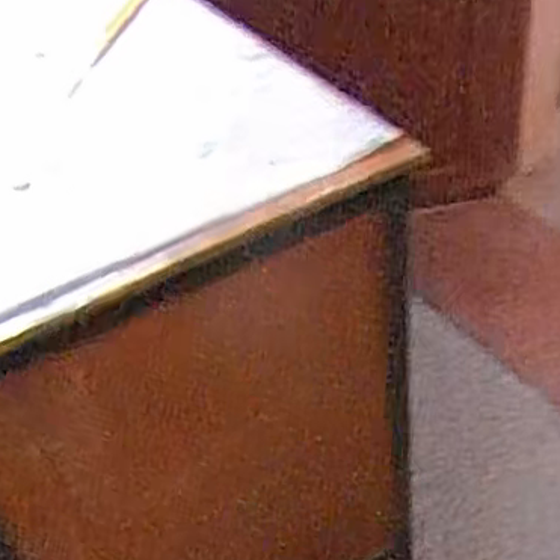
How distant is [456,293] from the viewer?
73.19 inches

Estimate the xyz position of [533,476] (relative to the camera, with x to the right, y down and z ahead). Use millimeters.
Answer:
(486, 376, 1619)

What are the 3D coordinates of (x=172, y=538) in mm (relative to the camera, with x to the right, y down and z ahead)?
(-132, 317, 1037)

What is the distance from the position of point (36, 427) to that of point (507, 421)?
113.8 cm

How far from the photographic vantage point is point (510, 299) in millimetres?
1854

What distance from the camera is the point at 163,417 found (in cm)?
96.7

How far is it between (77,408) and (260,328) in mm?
218

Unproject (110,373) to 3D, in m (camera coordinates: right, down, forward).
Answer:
(-0.171, 0.097, 0.887)

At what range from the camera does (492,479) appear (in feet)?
5.239

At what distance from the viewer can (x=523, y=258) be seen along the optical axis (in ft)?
6.257

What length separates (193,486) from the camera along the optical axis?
105.5 centimetres

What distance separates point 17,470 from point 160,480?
19.9 cm

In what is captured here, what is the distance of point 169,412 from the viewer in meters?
0.968

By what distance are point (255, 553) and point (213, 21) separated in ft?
2.417

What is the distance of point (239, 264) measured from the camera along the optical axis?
34.38 inches

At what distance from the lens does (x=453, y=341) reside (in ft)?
5.995
